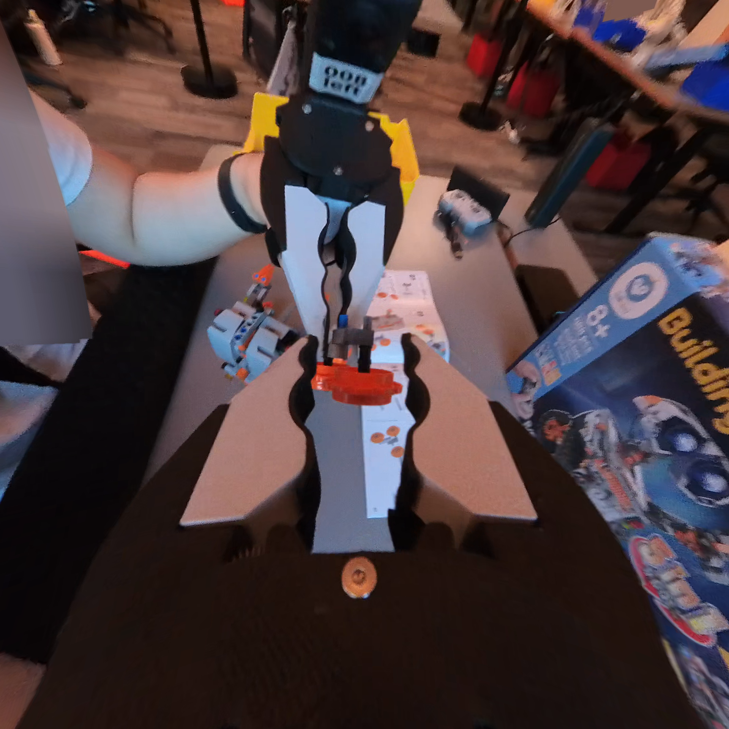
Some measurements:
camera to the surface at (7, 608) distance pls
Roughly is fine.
9 in.
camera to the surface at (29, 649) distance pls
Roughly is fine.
8 in.
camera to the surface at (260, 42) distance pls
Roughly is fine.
65 in.
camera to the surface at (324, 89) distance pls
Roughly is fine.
7 in.
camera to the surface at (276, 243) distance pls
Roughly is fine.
8 in.
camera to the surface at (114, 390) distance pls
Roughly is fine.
12 in.
